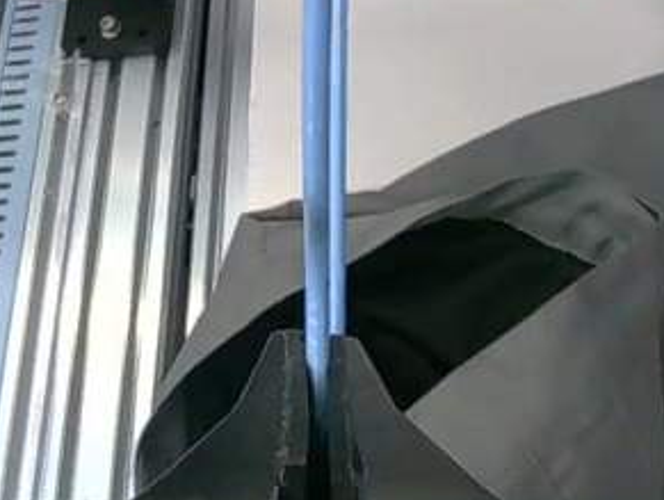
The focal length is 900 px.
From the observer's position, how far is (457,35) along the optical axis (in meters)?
0.52

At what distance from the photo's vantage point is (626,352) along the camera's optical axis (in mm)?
326

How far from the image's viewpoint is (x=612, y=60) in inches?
19.30

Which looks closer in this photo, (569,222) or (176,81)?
(569,222)

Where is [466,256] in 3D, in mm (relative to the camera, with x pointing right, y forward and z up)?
(59, 391, -3)

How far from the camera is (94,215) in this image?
0.52 metres

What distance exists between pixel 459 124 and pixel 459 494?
42.5 cm

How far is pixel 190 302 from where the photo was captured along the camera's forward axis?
48.8cm

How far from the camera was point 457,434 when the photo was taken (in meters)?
0.32

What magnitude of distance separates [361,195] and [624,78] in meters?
0.16

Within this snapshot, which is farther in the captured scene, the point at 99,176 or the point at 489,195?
the point at 99,176

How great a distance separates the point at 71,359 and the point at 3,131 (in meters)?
0.16

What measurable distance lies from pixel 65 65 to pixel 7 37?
52 millimetres

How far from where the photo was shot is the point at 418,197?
0.48 metres

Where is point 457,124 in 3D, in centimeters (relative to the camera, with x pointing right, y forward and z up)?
(6.9, 49.3, 6.9)

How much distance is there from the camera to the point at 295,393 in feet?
0.37

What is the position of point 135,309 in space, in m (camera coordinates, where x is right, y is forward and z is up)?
(-0.107, 0.488, -0.032)

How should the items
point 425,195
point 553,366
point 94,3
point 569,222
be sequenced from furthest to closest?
point 94,3
point 425,195
point 569,222
point 553,366

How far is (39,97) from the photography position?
55.5cm

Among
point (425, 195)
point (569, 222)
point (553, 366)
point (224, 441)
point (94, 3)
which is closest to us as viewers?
point (224, 441)

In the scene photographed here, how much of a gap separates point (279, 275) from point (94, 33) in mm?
256

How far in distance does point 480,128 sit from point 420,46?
0.215 feet

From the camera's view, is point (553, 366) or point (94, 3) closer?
point (553, 366)
